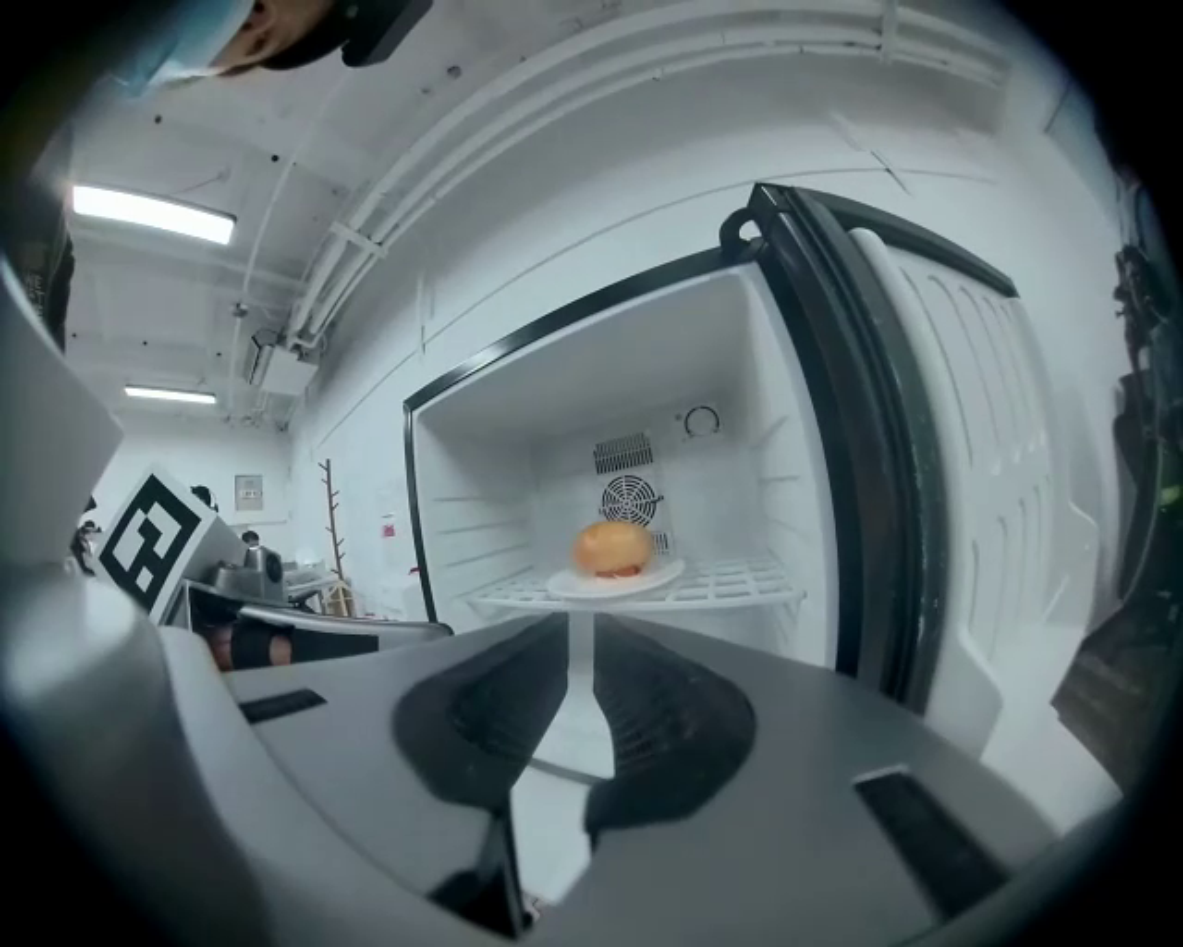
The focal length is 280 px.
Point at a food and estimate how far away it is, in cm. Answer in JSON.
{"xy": [614, 550], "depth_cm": 28.6}
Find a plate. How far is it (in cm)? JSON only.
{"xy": [568, 583], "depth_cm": 29.3}
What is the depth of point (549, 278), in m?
1.02
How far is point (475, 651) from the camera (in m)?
0.07
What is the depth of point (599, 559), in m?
0.29
